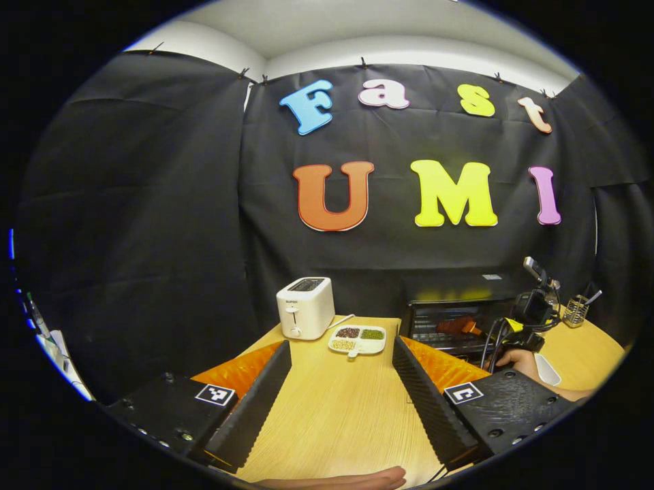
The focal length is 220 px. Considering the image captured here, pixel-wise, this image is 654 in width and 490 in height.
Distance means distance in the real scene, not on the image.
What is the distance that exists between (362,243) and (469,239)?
1.295 ft

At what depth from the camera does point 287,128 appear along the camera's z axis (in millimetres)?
824

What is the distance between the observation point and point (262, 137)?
786mm

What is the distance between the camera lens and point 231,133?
0.71m

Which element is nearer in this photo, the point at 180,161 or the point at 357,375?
the point at 357,375

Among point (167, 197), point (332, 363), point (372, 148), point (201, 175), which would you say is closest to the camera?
point (332, 363)

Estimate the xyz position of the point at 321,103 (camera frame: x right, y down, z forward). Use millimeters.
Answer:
(-41, -729, 788)

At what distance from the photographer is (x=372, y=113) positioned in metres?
0.74

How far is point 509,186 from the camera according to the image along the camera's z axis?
623 millimetres

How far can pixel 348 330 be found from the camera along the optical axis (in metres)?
0.58

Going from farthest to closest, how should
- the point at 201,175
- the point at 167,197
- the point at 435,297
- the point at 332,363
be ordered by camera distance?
1. the point at 201,175
2. the point at 167,197
3. the point at 332,363
4. the point at 435,297

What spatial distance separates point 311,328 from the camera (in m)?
0.55

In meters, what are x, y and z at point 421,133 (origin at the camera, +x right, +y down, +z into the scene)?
(0.368, -0.512, 0.707)

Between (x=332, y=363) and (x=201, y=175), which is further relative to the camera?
(x=201, y=175)

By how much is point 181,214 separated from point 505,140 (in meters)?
1.32

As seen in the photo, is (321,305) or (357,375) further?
(321,305)

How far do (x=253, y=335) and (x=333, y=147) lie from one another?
37.13 inches

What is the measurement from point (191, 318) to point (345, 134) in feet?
3.20

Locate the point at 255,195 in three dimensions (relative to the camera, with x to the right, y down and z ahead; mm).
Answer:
(-280, -218, 800)

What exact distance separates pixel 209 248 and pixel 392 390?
0.72 metres

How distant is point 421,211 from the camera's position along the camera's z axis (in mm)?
719

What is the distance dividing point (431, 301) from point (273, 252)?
0.63m

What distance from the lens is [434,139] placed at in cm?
69.5
